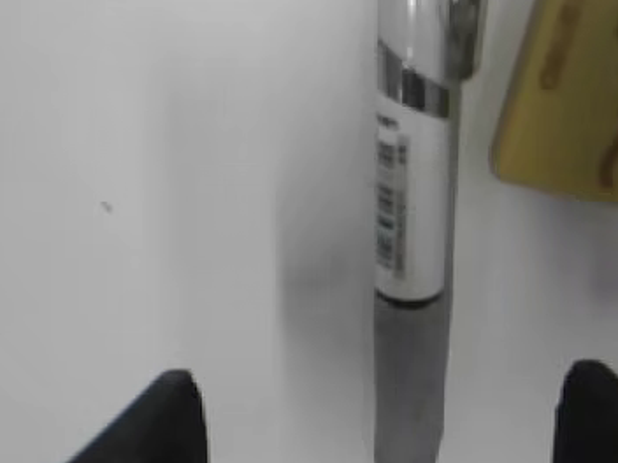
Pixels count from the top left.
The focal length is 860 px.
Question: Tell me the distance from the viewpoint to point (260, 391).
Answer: 0.161 m

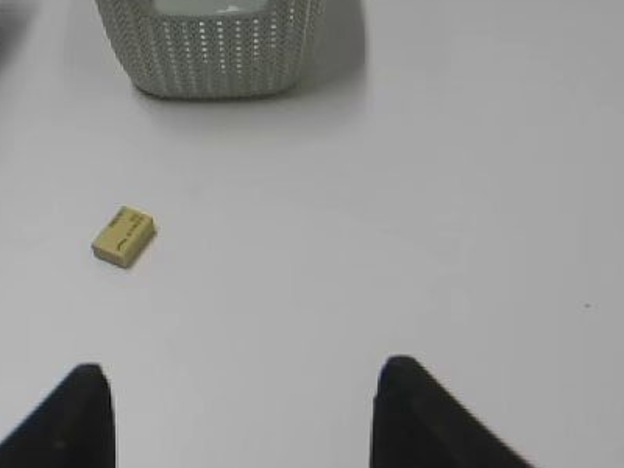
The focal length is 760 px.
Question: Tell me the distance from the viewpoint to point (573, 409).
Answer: 0.358 m

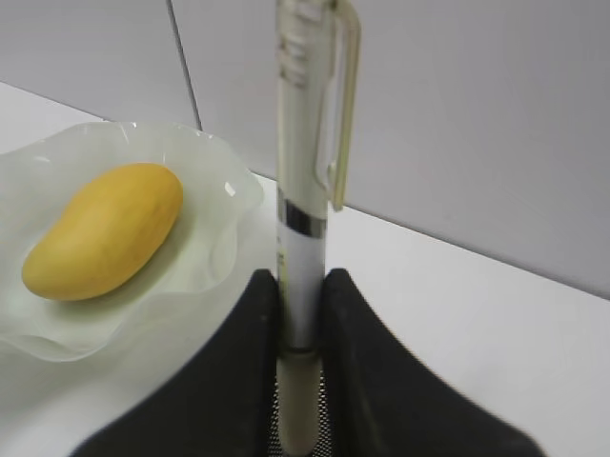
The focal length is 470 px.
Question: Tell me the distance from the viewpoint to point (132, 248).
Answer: 0.295 m

